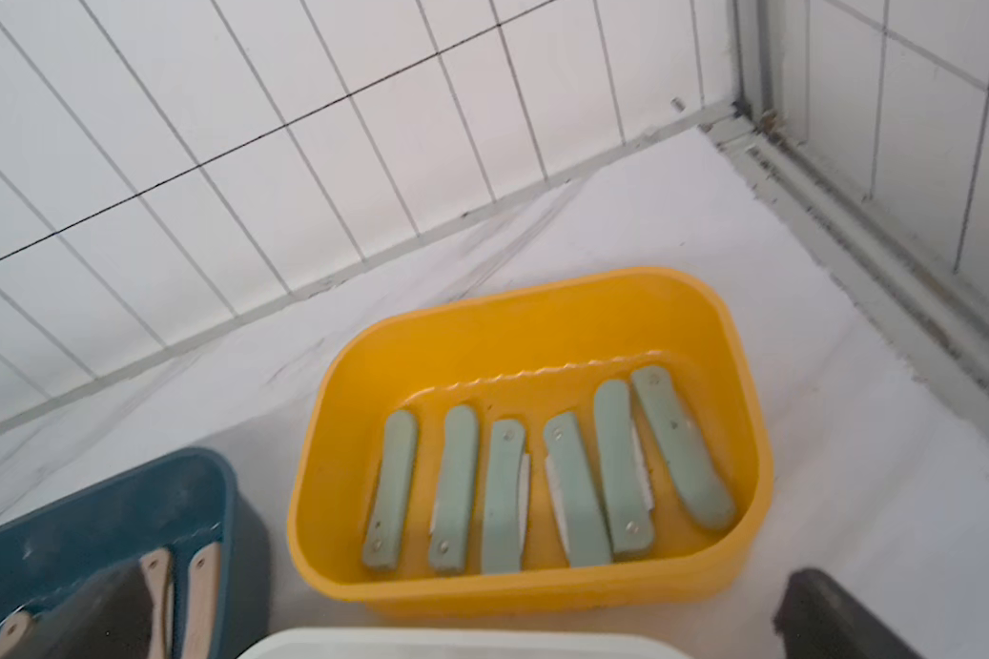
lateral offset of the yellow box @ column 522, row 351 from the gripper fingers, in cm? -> right: 4 cm
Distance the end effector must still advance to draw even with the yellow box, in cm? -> 28 cm
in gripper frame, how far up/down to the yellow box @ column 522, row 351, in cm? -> down: 16 cm
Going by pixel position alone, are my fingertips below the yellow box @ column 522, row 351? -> yes
